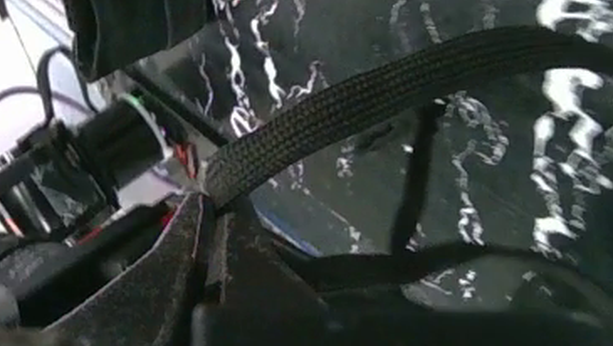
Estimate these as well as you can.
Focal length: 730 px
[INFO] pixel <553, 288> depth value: 30.2cm
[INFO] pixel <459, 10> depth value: 26.4cm
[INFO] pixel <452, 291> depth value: 38.9cm
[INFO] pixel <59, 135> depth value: 51.5cm
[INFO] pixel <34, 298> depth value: 20.9cm
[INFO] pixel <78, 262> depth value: 22.2cm
